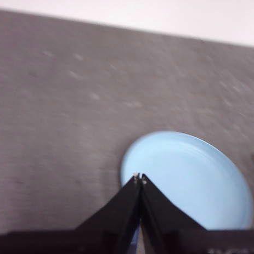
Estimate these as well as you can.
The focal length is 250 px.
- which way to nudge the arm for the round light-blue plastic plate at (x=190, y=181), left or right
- right
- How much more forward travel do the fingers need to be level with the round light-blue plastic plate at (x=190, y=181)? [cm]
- 22.5 centimeters
